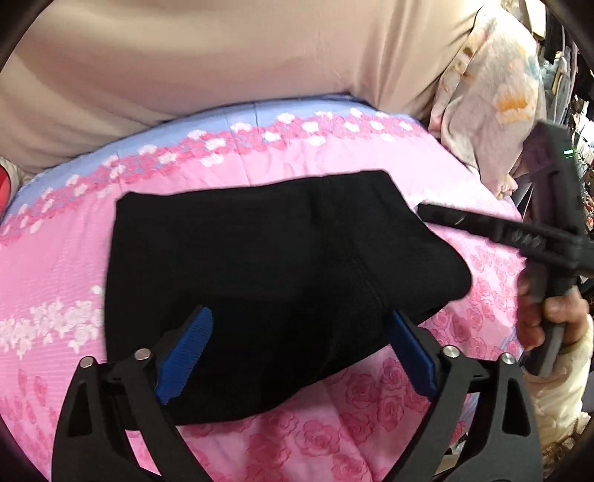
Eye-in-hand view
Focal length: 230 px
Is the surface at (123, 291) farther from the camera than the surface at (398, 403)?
Yes
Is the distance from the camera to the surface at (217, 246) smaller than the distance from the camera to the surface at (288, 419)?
No
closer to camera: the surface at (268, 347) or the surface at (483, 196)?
The surface at (268, 347)
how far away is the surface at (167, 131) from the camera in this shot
Around 38.5 centimeters
